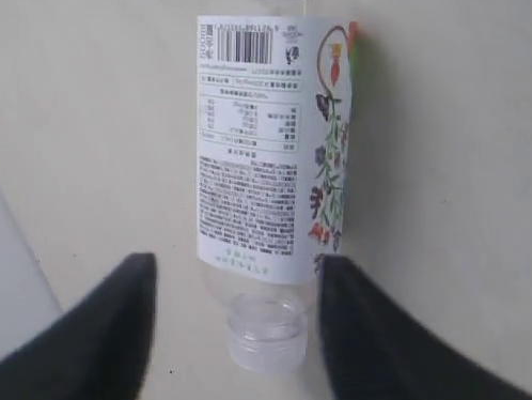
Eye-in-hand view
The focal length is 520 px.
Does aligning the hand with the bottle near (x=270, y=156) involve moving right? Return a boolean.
True
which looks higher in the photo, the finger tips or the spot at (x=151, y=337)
In the photo, the finger tips appear higher than the spot at (x=151, y=337).
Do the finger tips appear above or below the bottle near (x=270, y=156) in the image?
In the image, the finger tips are below the bottle near (x=270, y=156).
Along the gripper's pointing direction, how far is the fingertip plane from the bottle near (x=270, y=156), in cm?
9.7cm along the approach axis.
